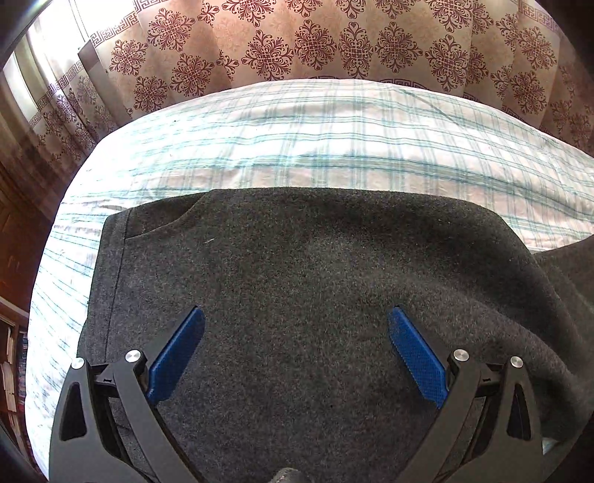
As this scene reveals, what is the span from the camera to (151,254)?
161 mm

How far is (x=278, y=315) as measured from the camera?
0.417 feet

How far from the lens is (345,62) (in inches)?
15.37

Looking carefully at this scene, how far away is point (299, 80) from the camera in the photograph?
0.274m

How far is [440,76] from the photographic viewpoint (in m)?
0.345

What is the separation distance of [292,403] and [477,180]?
235 millimetres

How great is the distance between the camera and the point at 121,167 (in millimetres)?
247

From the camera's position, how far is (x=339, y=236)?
146 millimetres

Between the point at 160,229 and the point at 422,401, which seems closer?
the point at 422,401

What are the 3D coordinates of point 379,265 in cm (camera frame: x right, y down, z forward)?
(5.2, 1.3, 13.3)

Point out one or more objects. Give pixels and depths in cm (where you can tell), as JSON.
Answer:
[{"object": "bed", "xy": [334, 149], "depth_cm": 19.3}, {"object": "patterned curtain", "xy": [334, 45]}]

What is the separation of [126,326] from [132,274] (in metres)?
0.045

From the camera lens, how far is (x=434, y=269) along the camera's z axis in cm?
12.5

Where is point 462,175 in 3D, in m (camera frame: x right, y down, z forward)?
(0.155, -0.064, 0.164)

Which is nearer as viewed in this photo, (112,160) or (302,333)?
(302,333)

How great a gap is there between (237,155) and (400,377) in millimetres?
228

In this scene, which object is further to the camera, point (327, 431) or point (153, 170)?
point (153, 170)

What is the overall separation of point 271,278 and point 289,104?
0.692 feet
